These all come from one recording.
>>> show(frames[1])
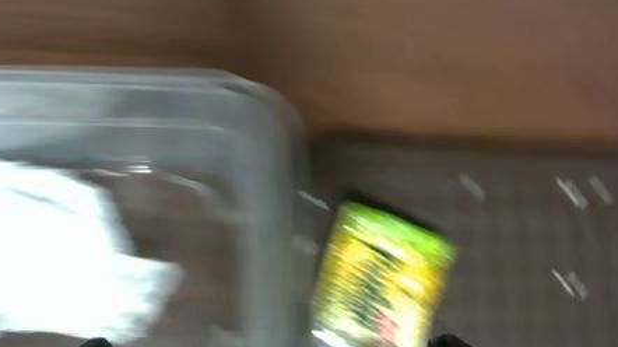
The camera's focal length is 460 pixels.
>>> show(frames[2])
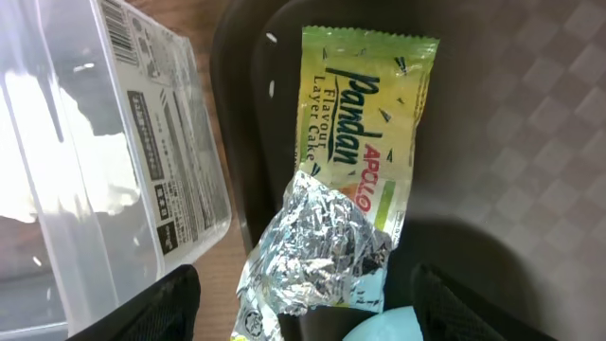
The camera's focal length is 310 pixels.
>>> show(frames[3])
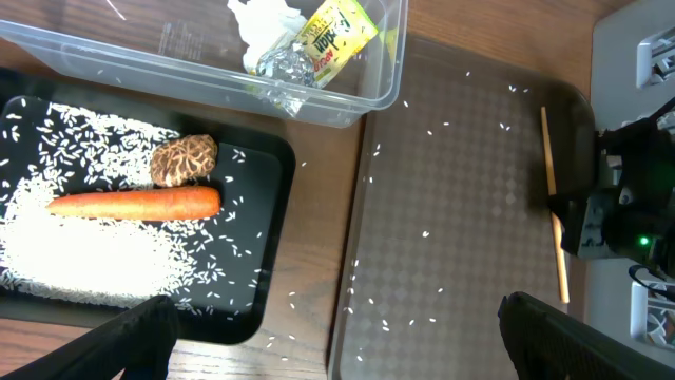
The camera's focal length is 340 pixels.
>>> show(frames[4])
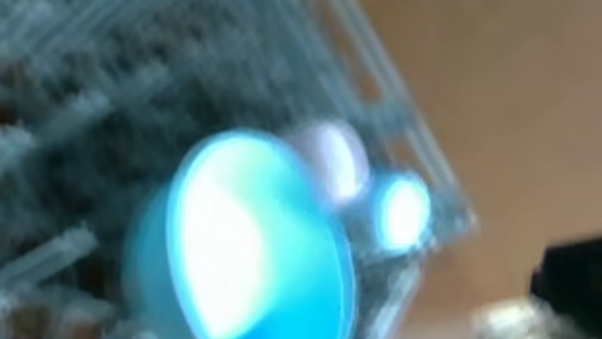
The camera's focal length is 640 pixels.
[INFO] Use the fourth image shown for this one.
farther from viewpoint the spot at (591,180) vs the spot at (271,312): The spot at (591,180)
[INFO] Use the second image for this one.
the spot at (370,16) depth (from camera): 13.8 cm
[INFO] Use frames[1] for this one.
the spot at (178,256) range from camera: 21.8 cm
